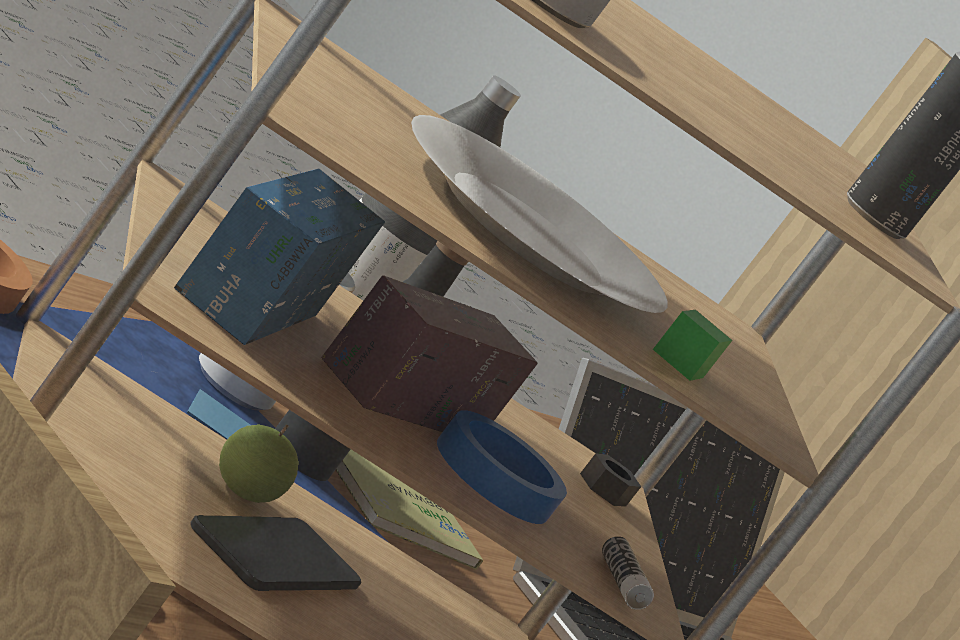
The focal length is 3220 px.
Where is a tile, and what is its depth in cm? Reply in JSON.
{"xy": [215, 415], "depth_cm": 259.1}
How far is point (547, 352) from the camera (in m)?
7.34
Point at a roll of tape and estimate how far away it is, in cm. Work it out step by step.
Location: (501, 467)
Endpoints: (448, 426), (555, 508)
Size in the image = √((555 - 448)² + (508 - 426)²) = 135 px
Actual size ≈ 9.7 cm
Depth = focal length × actual size / size in the image = 3220 × 9.7 / 135 = 231.4 cm
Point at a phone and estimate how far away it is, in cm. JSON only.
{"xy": [275, 553], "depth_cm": 238.3}
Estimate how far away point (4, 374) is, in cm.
179.5
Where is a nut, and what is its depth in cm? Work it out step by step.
Location: (610, 480)
Endpoints: (588, 463), (632, 496)
Size in the image = √((632 - 588)² + (496 - 463)²) = 55 px
Actual size ≈ 4.2 cm
Depth = focal length × actual size / size in the image = 3220 × 4.2 / 55 = 245.9 cm
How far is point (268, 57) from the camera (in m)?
2.27
